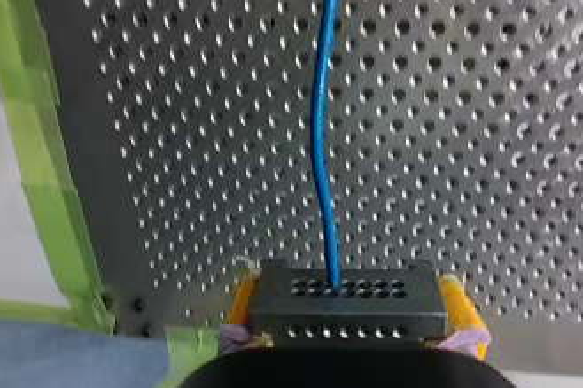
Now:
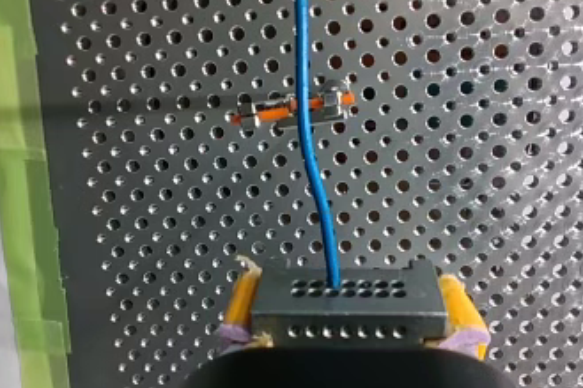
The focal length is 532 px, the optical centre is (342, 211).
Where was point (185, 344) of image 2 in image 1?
[183, 104]
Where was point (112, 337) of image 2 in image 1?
[102, 91]
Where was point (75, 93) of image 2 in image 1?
out of view
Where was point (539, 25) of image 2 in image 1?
out of view
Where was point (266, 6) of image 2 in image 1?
out of view
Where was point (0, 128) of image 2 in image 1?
out of view
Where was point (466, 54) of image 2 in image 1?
out of view
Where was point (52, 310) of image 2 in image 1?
[32, 56]
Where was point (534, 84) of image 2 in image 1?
out of view
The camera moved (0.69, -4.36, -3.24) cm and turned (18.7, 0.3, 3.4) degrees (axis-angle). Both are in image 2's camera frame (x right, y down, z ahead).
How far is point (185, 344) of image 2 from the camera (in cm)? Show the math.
Match in image 1: (183, 104)
Lens distortion: small
With the camera's turn undone = (183, 104) rotated by (-18.7, -0.3, -3.4) degrees = (180, 289)
Disparity in y = 289 − 344 = -55 px
Pixels from centre = 289 − 211 = 78 px
Depth = (focal length × move down − pixels from centre × move ahead) / disparity = (532 × (-4.36) − 78 × (-3.24)) / (-55) = (-2319.52 − (-252.72)) / (-55) = -2066.8 / (-55) = 37.6 cm
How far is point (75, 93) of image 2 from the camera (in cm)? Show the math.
Match in image 1: out of view, so can't triangulate
Depth ≈ 34.7 cm
